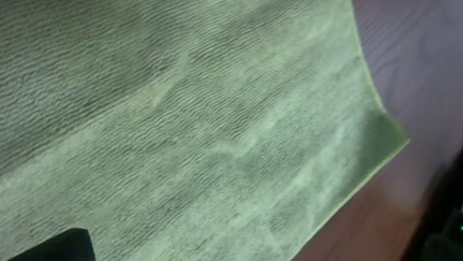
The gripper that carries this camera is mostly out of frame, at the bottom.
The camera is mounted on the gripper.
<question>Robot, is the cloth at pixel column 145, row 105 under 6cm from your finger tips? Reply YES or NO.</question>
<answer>NO</answer>
